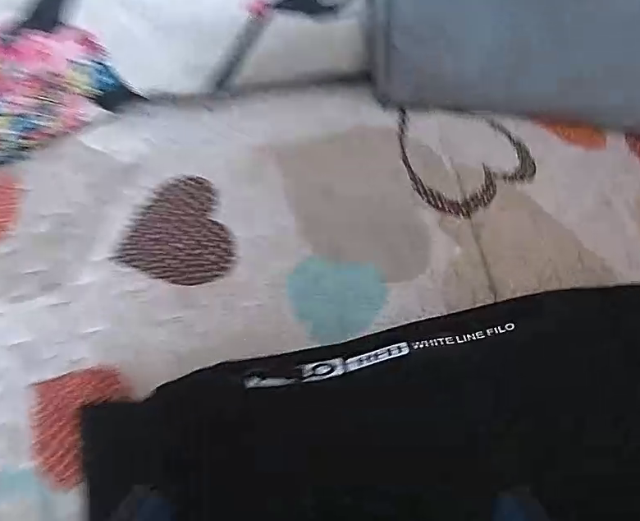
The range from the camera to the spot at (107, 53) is 302 millimetres.
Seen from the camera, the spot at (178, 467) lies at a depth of 189 millimetres.
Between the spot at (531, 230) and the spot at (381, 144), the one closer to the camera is the spot at (531, 230).
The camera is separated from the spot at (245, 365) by 236 millimetres.
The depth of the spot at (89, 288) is 264 millimetres.
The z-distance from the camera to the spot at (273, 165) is 327 millimetres.
